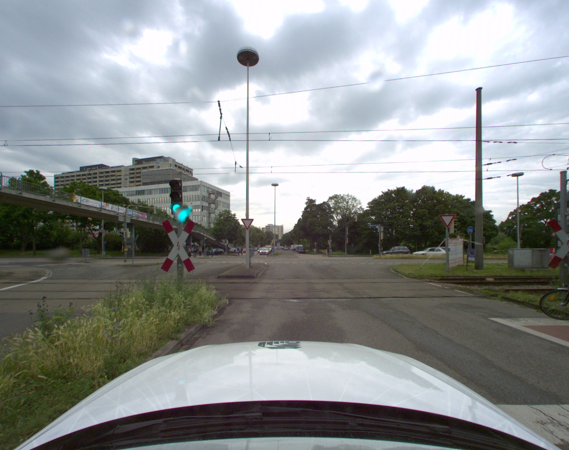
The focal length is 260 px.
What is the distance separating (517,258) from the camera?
15437mm

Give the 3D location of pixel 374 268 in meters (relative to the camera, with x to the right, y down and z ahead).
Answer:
(5.98, 2.88, 17.41)

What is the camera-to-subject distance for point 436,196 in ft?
172

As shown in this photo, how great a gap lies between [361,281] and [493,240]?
56388 millimetres

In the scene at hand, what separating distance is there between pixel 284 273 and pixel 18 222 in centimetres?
6017

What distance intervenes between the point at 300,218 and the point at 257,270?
5549 centimetres

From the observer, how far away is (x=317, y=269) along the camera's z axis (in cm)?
1684

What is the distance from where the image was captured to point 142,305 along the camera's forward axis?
4476 millimetres

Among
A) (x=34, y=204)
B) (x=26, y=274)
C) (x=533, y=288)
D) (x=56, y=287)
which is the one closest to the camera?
(x=56, y=287)

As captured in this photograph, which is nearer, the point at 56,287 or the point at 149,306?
the point at 149,306

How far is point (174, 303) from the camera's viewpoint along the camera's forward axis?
5.04 metres

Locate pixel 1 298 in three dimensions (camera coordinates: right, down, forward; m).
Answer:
(-8.89, 2.28, 7.70)

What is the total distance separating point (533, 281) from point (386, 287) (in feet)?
24.8

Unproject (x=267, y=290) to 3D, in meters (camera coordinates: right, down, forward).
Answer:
(-0.64, 2.37, 9.40)

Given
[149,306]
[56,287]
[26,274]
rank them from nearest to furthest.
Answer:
[149,306], [56,287], [26,274]

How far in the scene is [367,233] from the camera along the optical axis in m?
54.0

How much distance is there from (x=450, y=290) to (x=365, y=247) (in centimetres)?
5199

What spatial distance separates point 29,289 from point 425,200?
58.6 metres

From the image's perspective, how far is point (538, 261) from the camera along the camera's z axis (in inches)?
611

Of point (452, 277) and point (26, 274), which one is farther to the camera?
point (26, 274)

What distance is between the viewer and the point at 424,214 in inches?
2025

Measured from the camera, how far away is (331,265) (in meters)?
19.0

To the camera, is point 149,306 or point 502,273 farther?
point 502,273
